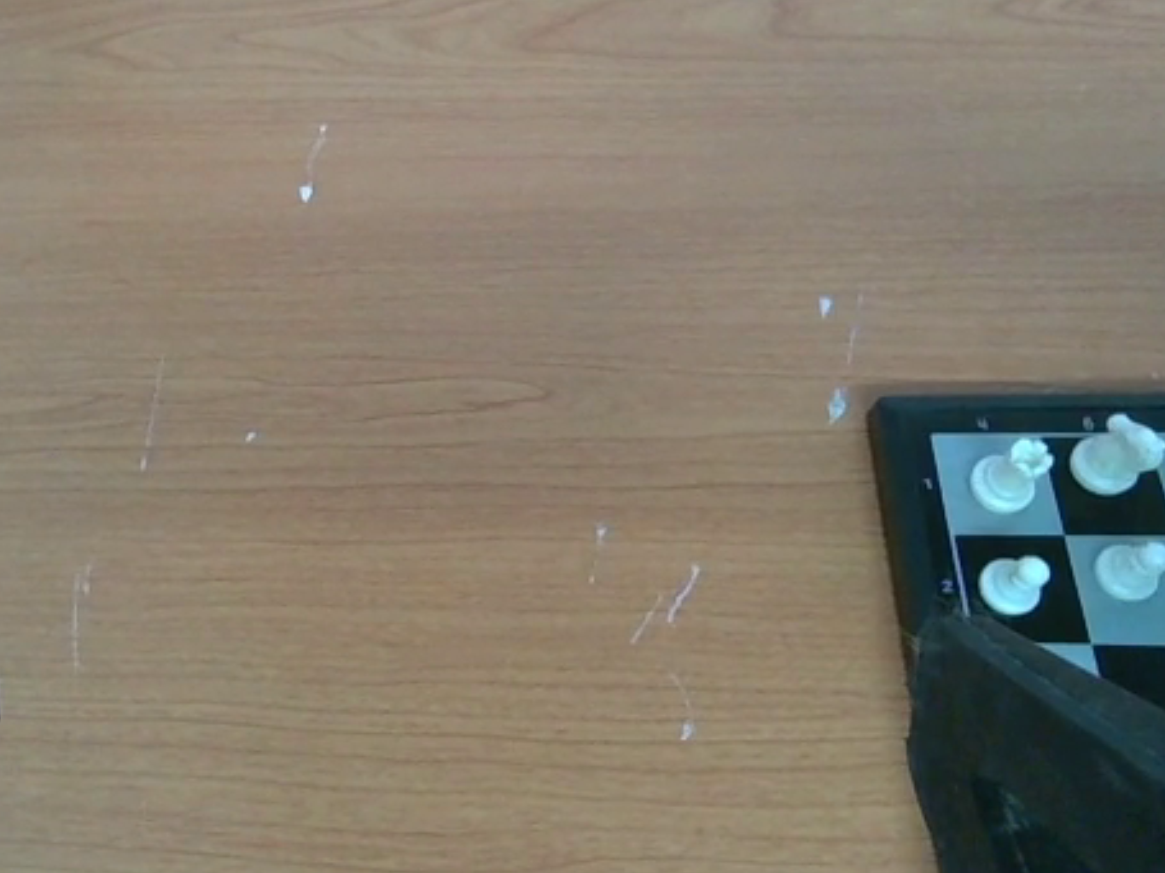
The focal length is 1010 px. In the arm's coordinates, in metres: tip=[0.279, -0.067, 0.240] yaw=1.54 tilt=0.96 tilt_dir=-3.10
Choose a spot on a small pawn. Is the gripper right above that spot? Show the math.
Small pawn: pixel (1107, 462)
Going straight down, the gripper lands at: (527, 821)
Gap right in the picture ≈ 0.175 m
Gap up in the picture ≈ 0.092 m
Picture right, in the arm's axes = (cos(yaw), sin(yaw)) = (cos(1.54), sin(1.54)) = (0.031, 1.000)
Picture up, in the arm's axes = (-sin(yaw), cos(yaw)) = (-1.000, 0.031)
Move = gap right × picture right + gap up × picture up = 0.175 × (0.031, 1.000) + 0.092 × (-1.000, 0.031) = (-0.087, 0.178) m
Target = tip + move = (0.279, -0.067) + (-0.087, 0.178) = (0.192, 0.111) m
Distance to move = √((-0.087)² + 0.178²) = 0.198 m
Lined up (within 0.02 m)? 0.198 ≥ 0.02, so no
